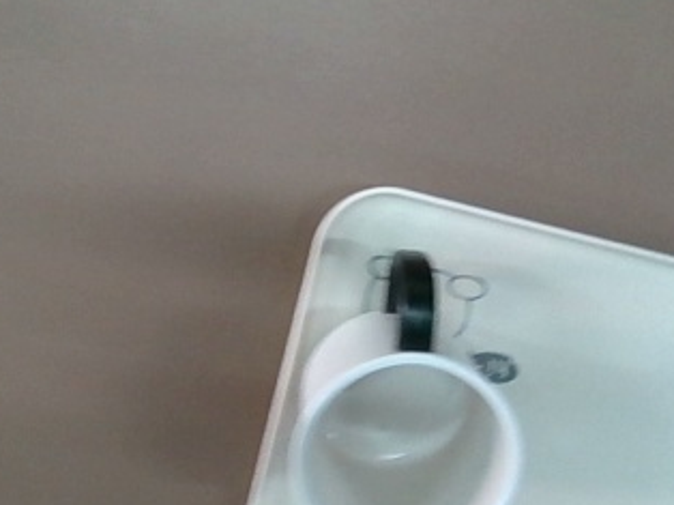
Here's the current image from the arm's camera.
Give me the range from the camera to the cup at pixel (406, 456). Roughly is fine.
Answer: 42 centimeters
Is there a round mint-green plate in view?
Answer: Nope
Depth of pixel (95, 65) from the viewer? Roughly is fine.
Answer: 39 centimeters
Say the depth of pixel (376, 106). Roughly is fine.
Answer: 40 centimeters
